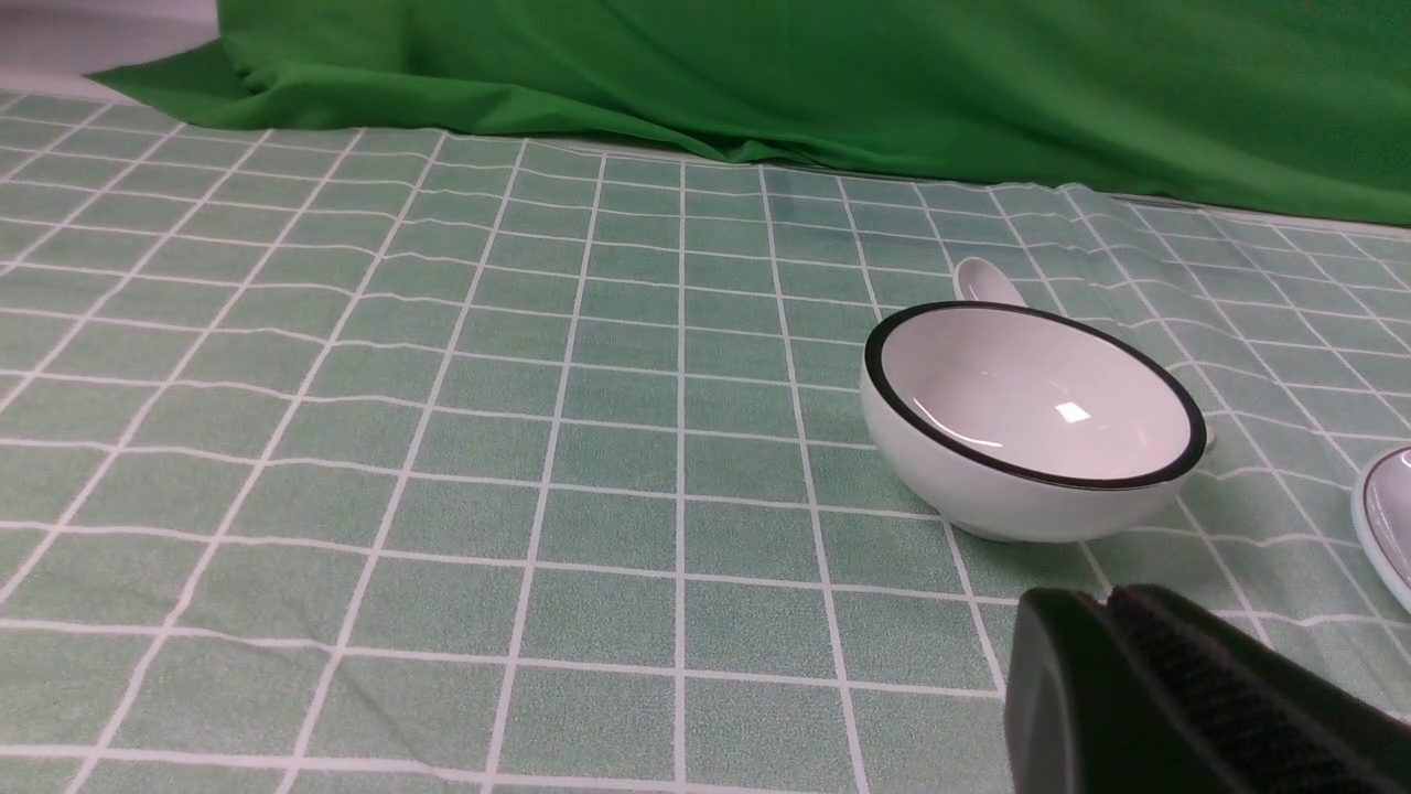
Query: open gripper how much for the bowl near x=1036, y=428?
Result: I'd put it at 0.112 meters.
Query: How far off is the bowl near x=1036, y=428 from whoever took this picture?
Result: Estimated at 0.368 meters.
